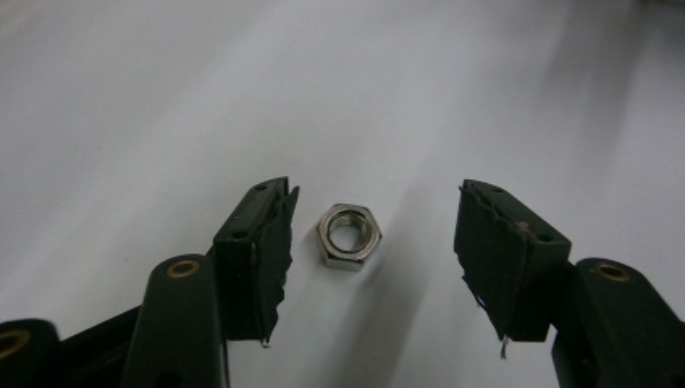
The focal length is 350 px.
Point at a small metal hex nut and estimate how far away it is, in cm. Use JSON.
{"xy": [346, 214], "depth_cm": 12.5}
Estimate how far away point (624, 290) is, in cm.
6.2
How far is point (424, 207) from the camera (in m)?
0.138
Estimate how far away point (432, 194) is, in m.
0.141
